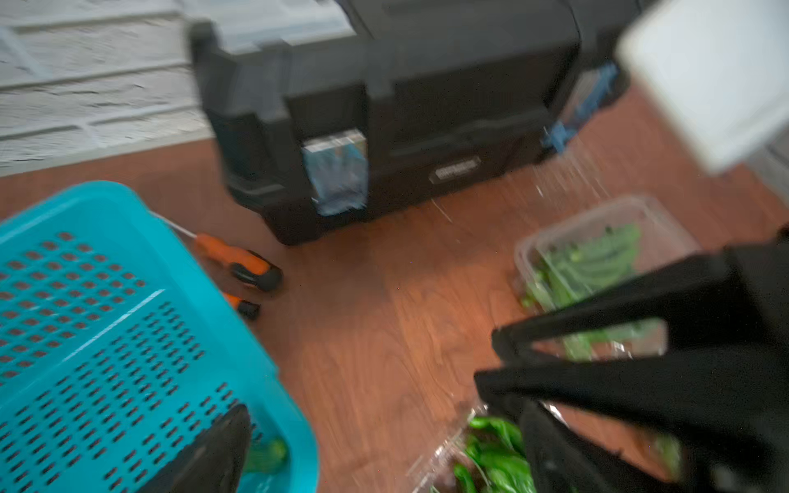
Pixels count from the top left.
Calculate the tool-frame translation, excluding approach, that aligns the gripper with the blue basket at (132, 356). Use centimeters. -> left: 23.3, down: 10.4
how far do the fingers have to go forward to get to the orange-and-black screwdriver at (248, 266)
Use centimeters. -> 16.8
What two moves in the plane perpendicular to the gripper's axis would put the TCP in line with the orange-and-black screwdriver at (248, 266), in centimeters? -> left: 13.4, down: 4.1
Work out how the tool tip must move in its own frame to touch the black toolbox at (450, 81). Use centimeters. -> right: 4.5, up: 10.2, forward: 16.9
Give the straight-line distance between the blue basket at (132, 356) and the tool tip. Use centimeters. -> 28.3
